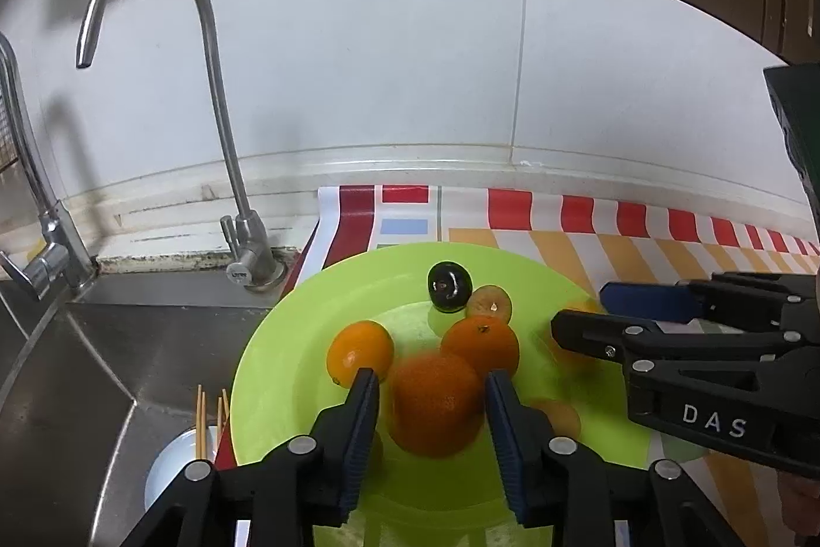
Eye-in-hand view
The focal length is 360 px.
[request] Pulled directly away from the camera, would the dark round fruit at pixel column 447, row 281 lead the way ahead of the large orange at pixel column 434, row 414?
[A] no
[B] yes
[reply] B
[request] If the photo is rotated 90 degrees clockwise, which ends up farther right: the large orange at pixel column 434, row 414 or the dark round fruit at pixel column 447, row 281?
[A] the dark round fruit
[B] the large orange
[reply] A
